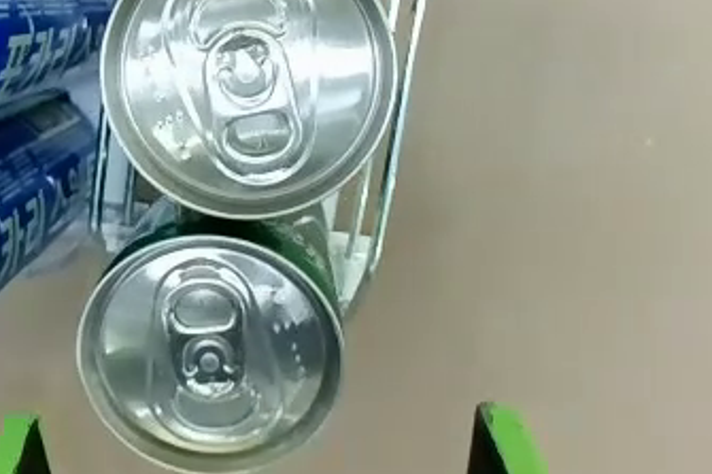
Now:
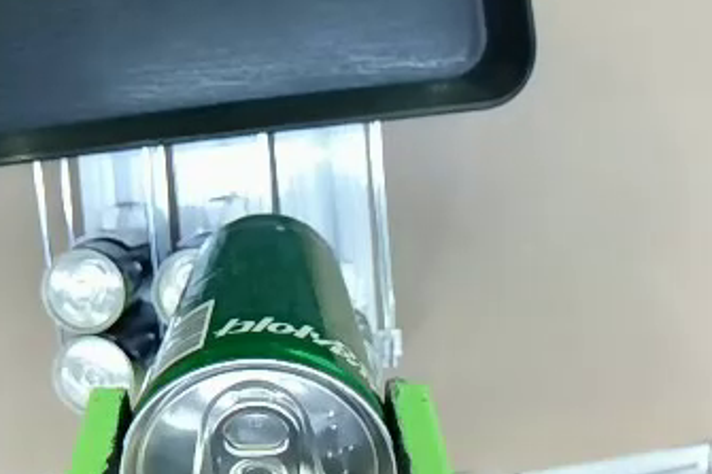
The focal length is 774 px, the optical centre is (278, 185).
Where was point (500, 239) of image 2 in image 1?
[609, 110]
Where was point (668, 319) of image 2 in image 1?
out of view
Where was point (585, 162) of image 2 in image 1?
out of view
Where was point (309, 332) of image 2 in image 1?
moved
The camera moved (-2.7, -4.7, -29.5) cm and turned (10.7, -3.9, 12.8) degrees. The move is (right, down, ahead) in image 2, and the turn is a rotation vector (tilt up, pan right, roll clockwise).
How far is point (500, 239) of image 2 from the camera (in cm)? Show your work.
Match in image 1: (609, 110)
Lens distortion: too large to triangulate
Estimated depth ≈ 56.1 cm
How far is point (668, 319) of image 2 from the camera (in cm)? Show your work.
Match in image 1: out of view, so can't triangulate
Estimated depth ≈ 55.7 cm
